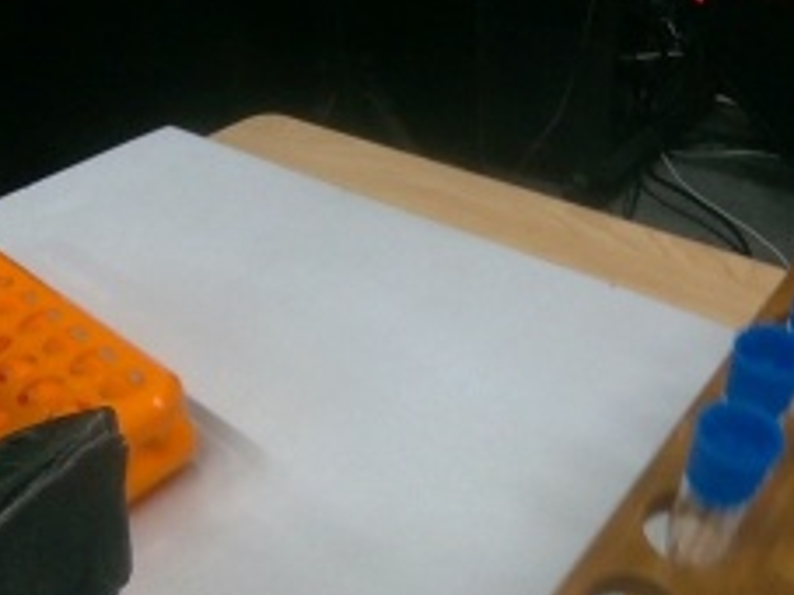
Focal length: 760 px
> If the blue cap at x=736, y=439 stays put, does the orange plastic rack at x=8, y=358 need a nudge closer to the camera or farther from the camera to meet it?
Closer
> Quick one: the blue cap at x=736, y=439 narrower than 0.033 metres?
Yep
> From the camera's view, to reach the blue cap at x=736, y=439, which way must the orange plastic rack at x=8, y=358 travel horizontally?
Right
